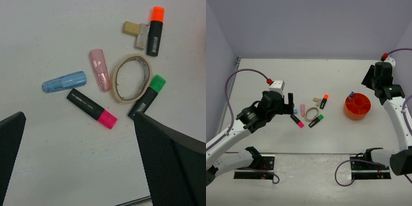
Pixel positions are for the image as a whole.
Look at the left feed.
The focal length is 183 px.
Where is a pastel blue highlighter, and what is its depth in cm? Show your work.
Pixel: (64, 81)
Endpoints: (42, 90), (86, 76)
Apparent size = √((86 − 42)² + (90 − 76)²) = 46 px
Actual size ≈ 8.6 cm
Distance = focal length × actual size / apparent size = 183 × 8.6 / 46 = 34.2 cm
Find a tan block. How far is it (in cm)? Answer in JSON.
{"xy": [132, 27], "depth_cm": 37.4}
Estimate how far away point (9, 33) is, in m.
0.35
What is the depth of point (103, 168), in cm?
35.0
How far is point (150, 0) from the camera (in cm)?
39.9
